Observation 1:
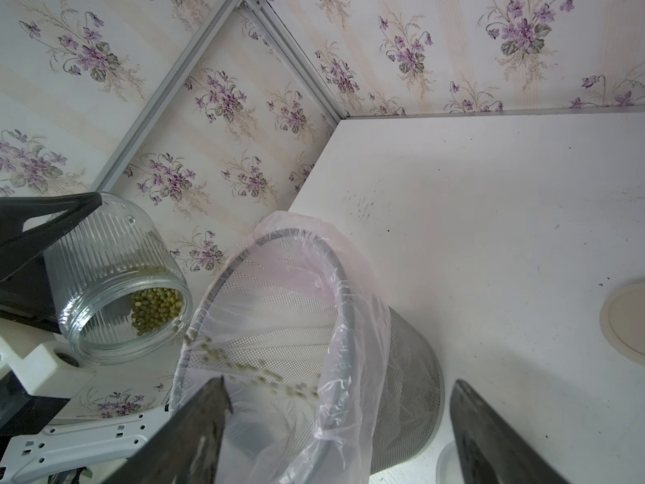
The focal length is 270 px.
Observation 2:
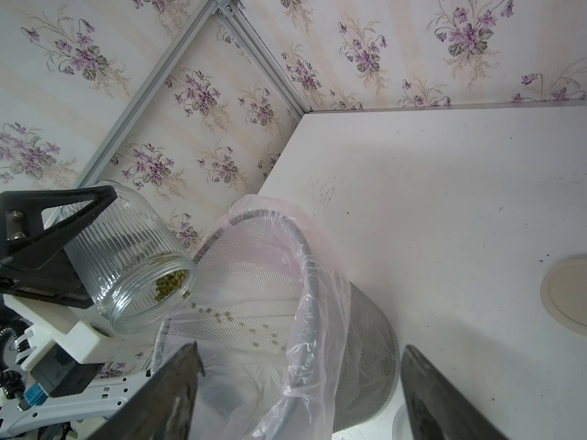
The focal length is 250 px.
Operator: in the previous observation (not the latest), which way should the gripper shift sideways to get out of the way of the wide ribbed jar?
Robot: Right
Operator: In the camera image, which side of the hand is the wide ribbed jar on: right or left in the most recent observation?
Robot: Left
